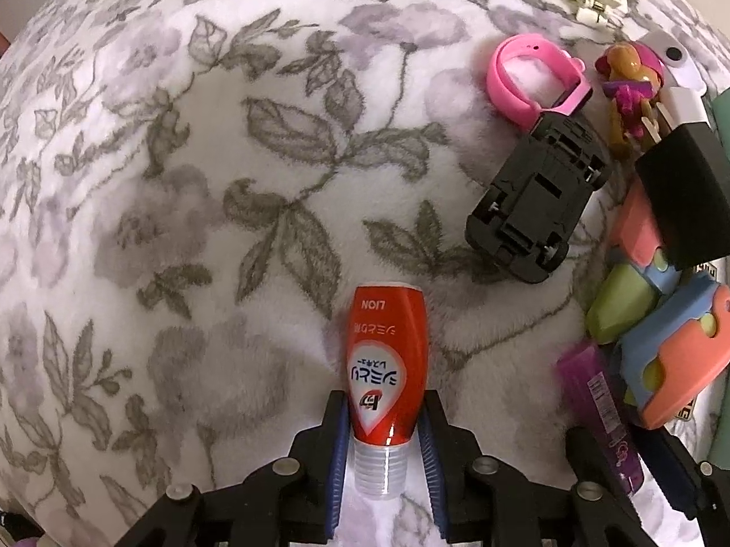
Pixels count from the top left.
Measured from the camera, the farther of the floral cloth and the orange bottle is the floral cloth.
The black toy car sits 4 inches from the camera.
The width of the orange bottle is 1 inch.
